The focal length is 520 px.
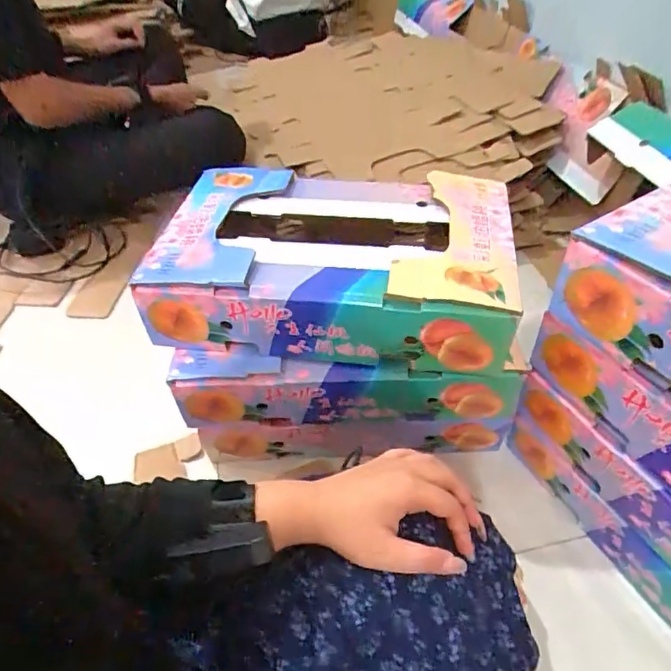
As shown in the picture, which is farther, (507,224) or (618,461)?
(507,224)

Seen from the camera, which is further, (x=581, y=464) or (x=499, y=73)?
(x=499, y=73)

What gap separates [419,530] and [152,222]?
2.995 feet

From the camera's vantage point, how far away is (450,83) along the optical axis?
1198 mm

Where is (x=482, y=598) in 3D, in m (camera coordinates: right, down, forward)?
(0.120, 0.215, 0.423)

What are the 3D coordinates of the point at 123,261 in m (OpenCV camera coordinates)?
(-0.433, -0.151, 1.058)

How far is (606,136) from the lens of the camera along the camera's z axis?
79.7 cm

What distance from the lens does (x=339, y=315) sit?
1.718ft

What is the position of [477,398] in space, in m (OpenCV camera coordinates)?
(0.163, 0.072, 0.593)

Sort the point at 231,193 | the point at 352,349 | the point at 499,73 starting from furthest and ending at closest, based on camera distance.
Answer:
the point at 499,73, the point at 231,193, the point at 352,349

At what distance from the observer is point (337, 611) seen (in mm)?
380

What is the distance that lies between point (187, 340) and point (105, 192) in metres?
0.754

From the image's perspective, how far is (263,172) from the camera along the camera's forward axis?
685 mm

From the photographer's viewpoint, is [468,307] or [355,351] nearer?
[468,307]

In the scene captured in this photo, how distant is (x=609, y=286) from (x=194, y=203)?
0.459 m

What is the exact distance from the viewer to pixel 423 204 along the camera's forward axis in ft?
2.040

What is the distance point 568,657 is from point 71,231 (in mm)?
1028

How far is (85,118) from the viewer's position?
1.012 meters

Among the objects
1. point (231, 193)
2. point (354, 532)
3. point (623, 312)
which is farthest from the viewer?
point (231, 193)

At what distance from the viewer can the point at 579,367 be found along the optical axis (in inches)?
19.86

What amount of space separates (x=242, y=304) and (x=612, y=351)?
34.9 cm

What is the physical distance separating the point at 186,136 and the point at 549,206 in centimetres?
72.6

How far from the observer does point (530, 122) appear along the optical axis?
103.5 cm
